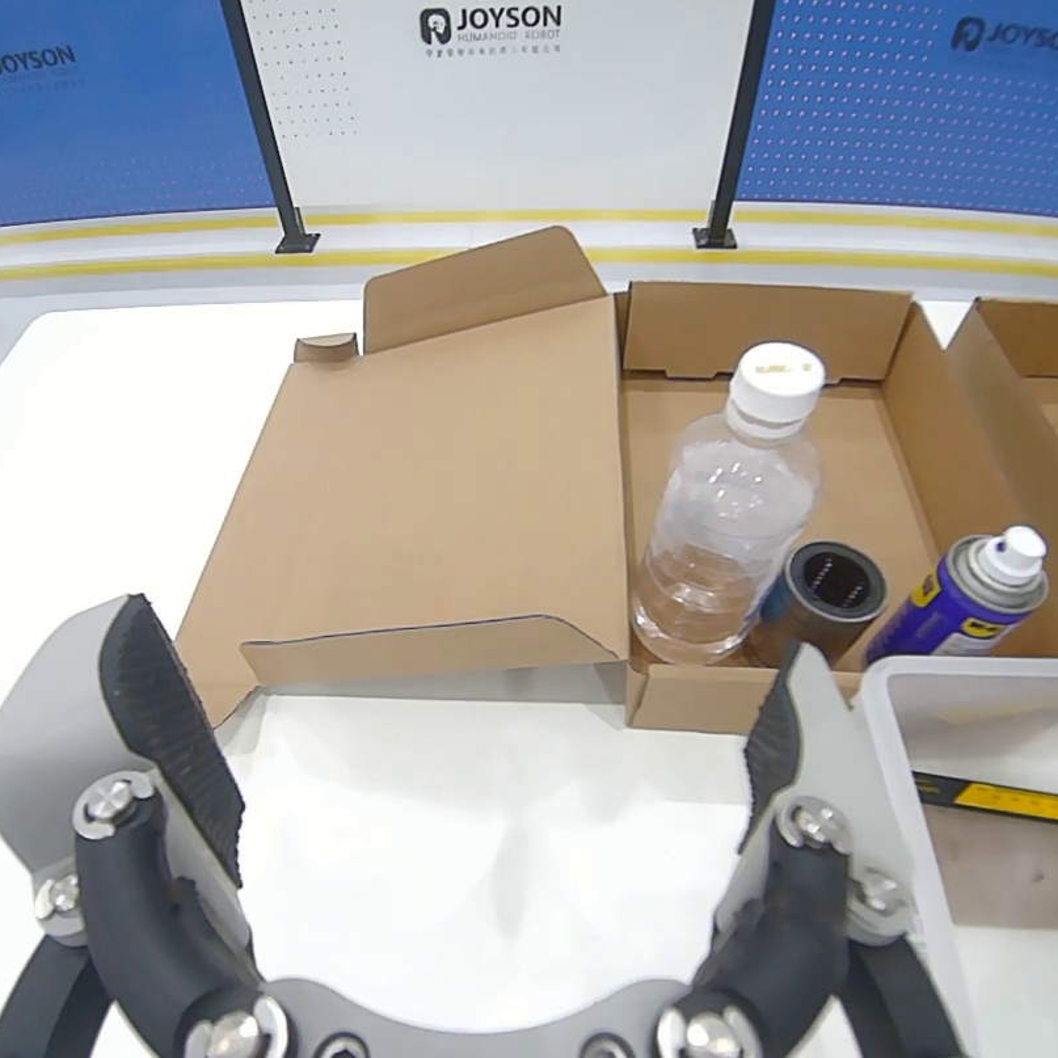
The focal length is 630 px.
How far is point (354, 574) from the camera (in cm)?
38.0
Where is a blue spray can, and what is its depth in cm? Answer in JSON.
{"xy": [965, 599], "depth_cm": 27.8}
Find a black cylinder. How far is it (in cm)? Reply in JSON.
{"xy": [830, 594], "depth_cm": 32.4}
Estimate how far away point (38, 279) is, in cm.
219.2
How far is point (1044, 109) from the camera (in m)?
1.710
